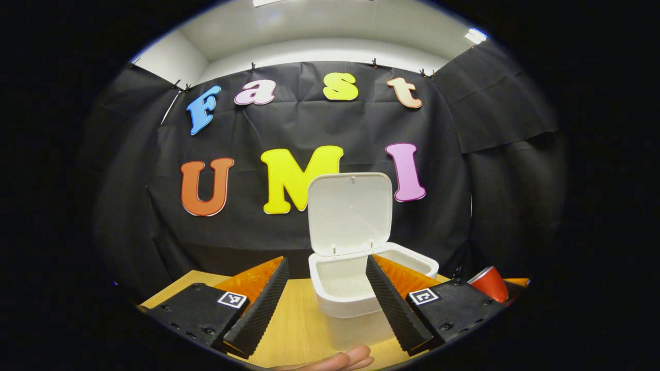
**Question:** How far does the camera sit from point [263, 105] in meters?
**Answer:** Approximately 0.640 m.

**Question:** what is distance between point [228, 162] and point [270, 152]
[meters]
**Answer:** Approximately 0.195 m.

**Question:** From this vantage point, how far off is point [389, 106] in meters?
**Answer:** Approximately 0.698 m.

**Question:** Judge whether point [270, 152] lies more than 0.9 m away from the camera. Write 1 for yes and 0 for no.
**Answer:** 0

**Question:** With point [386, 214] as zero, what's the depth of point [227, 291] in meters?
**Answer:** Approximately -0.274 m.

